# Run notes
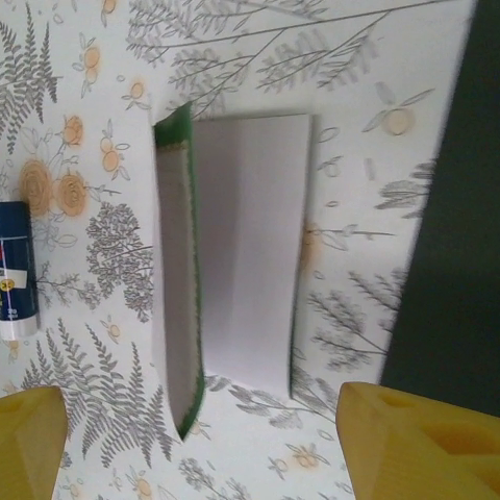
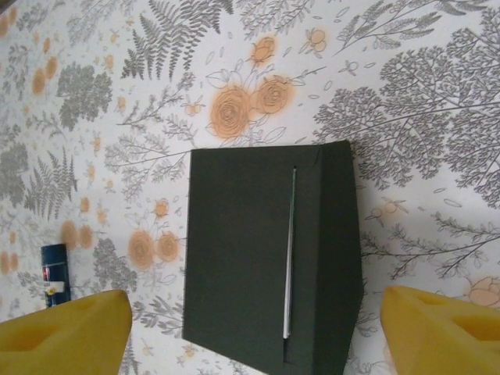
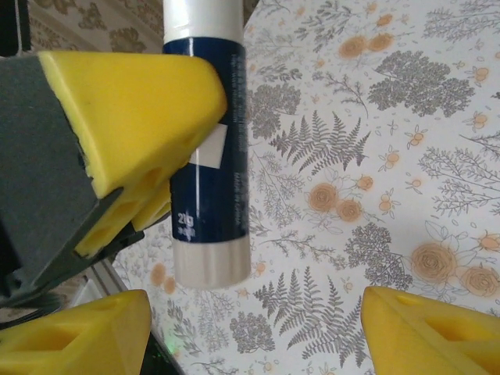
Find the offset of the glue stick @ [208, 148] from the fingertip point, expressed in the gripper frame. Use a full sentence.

Reaching the glue stick @ [208, 148] means the fingers travel 13 mm to the left, 46 mm up and 11 mm forward.

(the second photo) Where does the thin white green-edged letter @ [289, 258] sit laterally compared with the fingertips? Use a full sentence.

Laterally, the thin white green-edged letter @ [289, 258] lies away from the gripper tips by 27 mm to the right.

